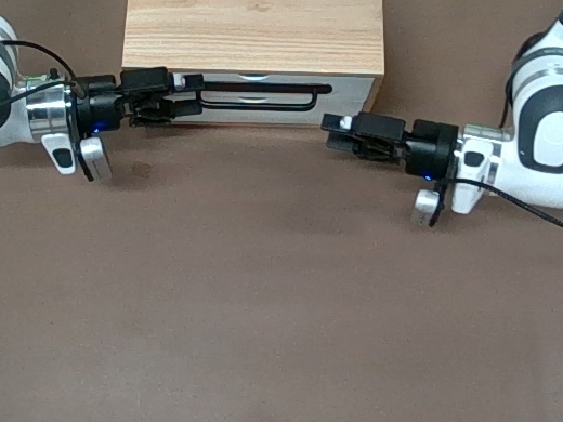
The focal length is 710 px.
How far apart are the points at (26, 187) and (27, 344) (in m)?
0.239
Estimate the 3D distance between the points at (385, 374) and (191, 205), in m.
0.380
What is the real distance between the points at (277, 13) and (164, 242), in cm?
38.4
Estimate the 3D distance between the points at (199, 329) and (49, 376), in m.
0.223
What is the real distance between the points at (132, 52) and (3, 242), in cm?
37.3
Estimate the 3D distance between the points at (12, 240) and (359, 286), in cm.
53.1
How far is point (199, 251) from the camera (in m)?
1.068
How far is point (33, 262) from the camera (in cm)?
106.4
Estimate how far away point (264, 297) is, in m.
1.046
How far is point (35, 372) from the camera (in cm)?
101.1
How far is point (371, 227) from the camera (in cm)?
108.1
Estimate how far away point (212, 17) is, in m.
0.955
